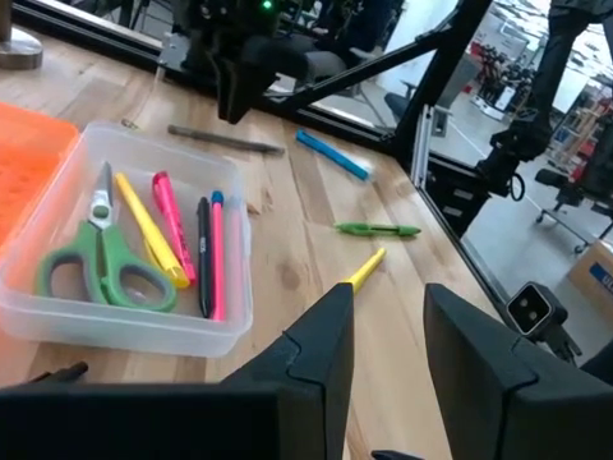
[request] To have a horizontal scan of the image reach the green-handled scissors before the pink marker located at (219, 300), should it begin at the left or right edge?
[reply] left
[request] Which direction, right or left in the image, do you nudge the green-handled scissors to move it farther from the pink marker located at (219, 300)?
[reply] left
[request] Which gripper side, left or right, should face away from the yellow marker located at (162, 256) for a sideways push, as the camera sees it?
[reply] right
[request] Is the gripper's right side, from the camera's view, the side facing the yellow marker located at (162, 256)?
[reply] no
